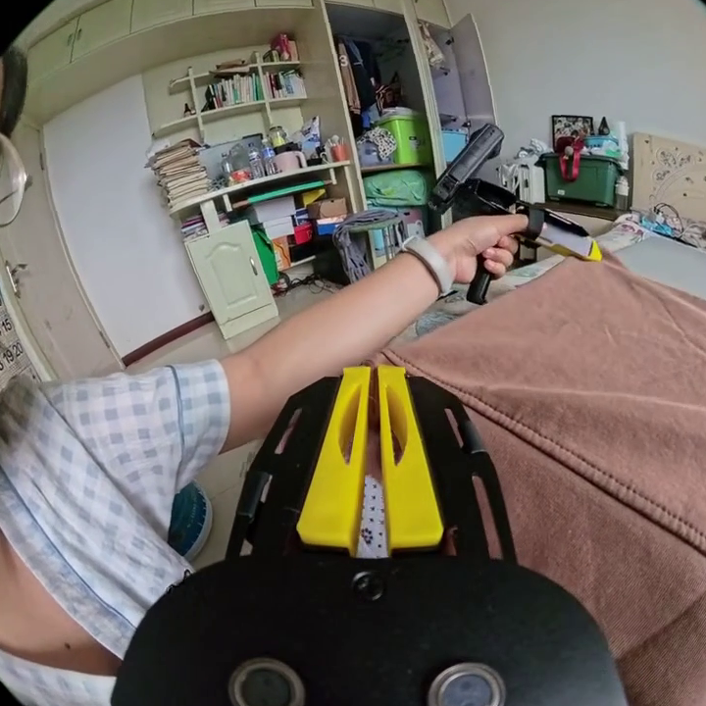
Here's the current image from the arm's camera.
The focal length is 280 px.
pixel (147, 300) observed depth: 6.3 ft
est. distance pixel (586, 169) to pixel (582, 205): 0.8 ft
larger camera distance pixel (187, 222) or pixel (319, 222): pixel (319, 222)
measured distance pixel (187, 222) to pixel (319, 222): 3.0 ft
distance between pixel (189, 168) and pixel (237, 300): 3.0 ft
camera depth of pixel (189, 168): 4.4 ft
